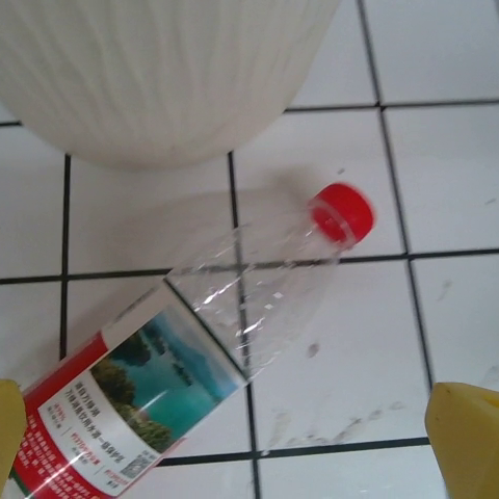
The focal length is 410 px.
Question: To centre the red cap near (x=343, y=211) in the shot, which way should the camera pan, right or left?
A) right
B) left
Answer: A

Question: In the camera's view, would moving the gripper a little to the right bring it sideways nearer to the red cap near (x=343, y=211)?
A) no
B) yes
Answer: B

